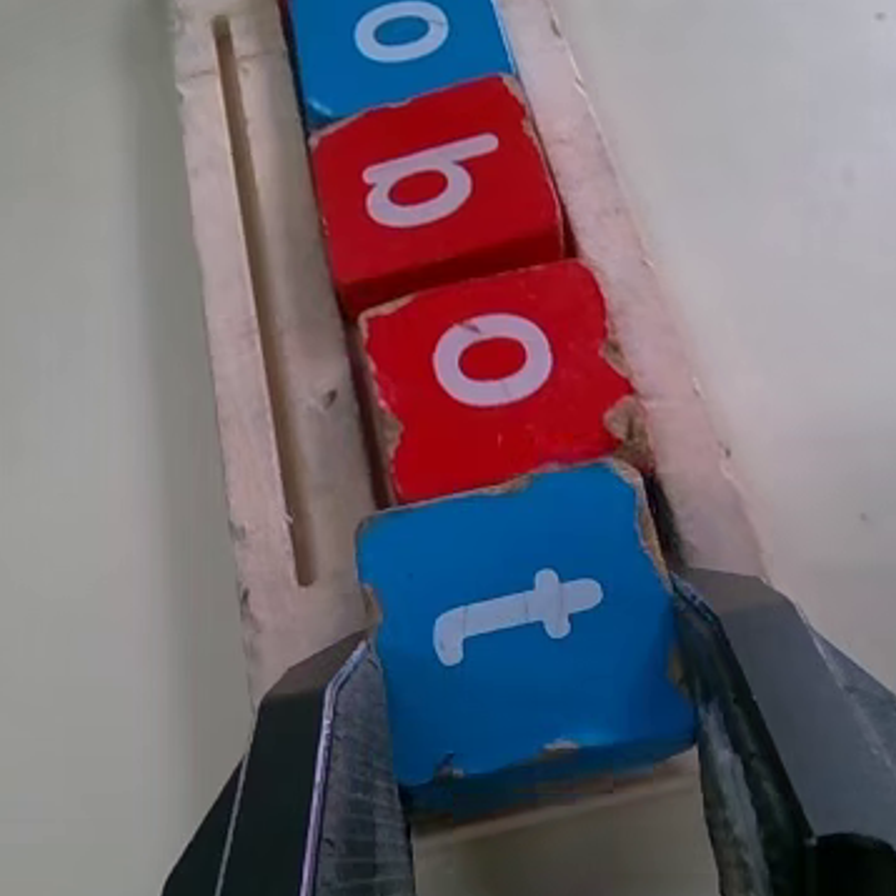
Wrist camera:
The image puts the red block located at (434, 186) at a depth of 126 mm.
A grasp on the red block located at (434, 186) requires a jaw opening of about 29 mm.
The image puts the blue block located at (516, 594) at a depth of 98 mm.
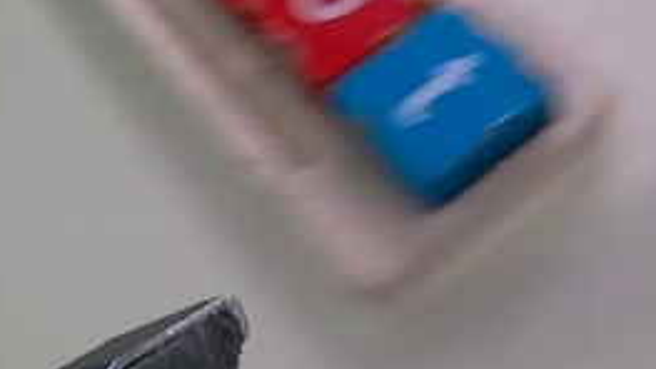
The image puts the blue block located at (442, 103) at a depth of 172 mm.
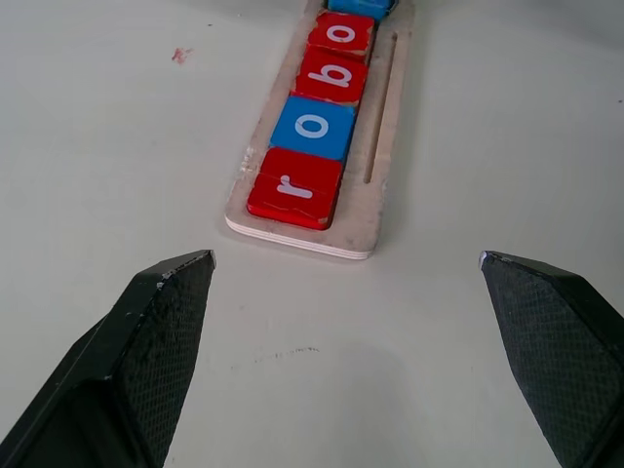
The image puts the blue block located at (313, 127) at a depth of 159 mm.
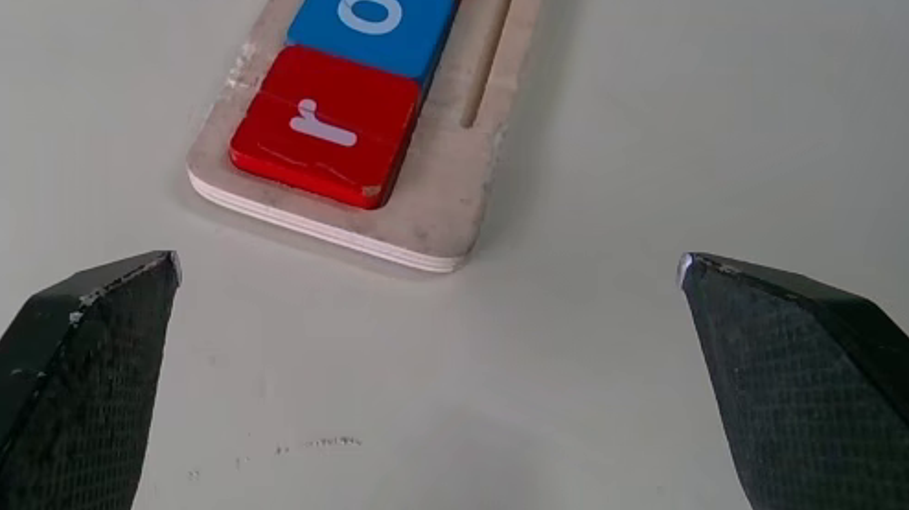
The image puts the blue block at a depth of 156 mm.
